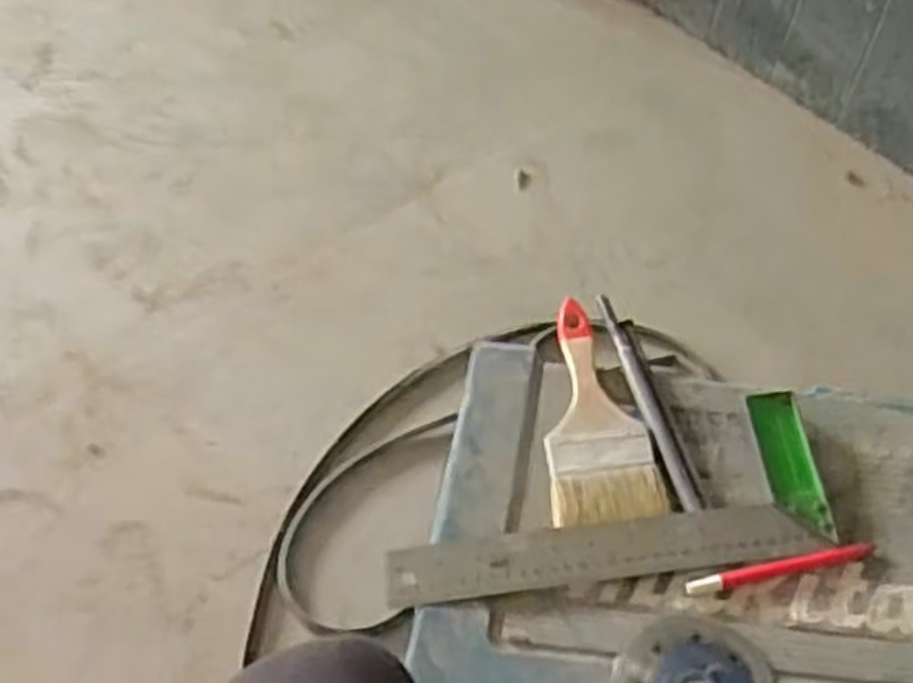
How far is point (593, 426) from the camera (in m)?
0.754
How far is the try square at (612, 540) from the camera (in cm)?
71.1
